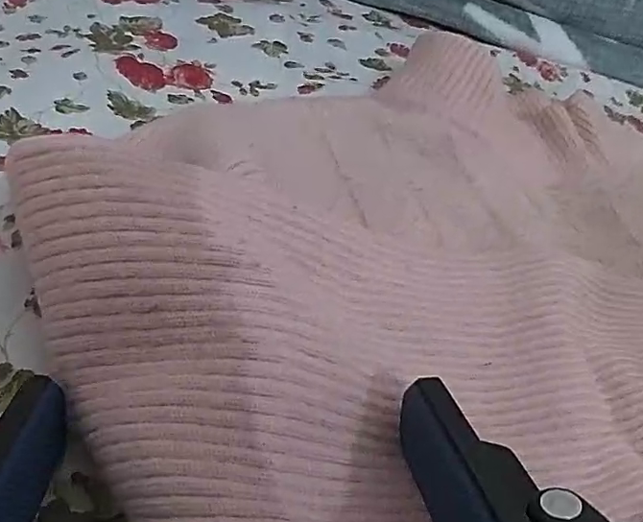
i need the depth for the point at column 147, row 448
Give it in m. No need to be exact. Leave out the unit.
0.09
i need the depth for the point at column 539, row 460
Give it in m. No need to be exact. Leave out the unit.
0.12
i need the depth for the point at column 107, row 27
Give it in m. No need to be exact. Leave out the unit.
0.24
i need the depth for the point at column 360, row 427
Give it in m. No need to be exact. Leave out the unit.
0.11
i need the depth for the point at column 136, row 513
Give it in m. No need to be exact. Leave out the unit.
0.09
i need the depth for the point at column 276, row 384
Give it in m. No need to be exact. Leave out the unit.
0.10
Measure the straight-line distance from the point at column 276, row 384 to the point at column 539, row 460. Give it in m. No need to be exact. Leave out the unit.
0.06
